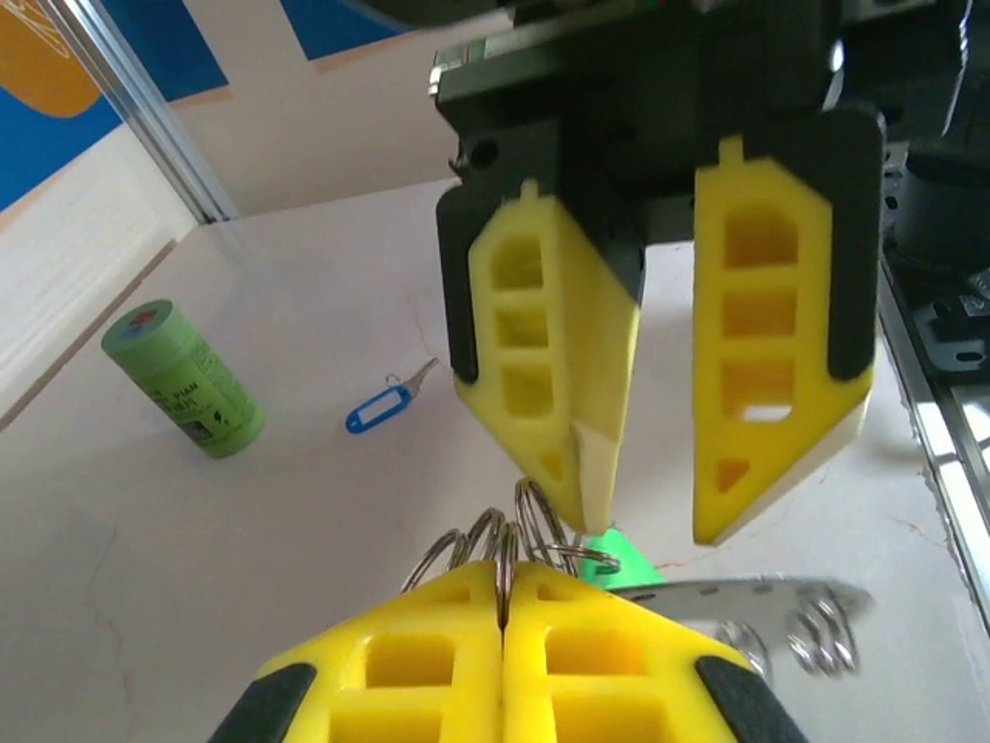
The green cylinder at (152, 341) lies at roughly thirty-six centimetres from the camera.
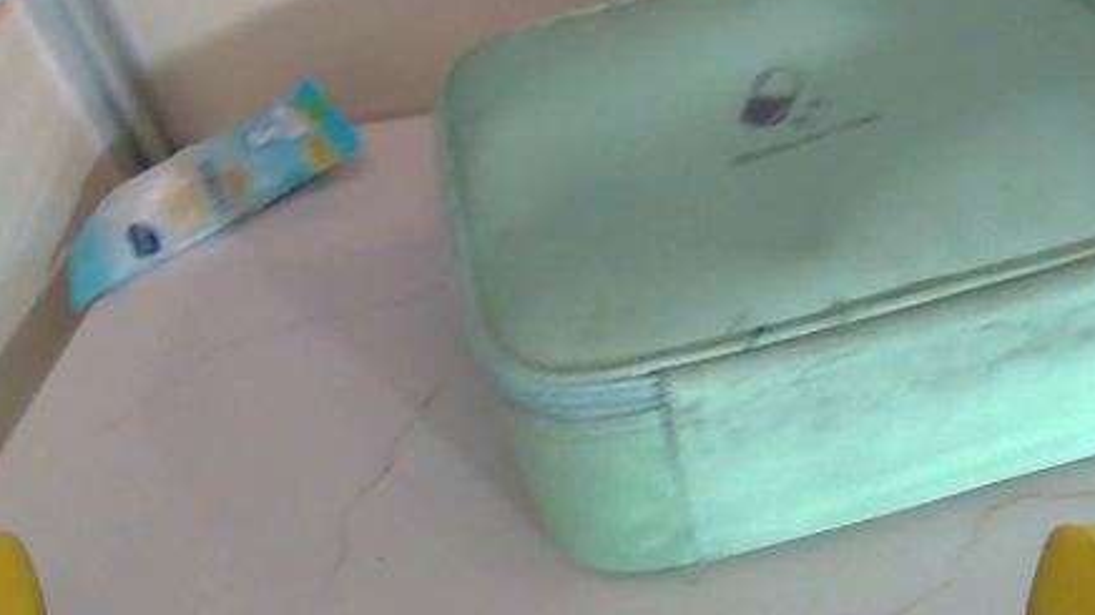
The mint-green square case at (862, 227) lies at roughly thirty centimetres from the camera.
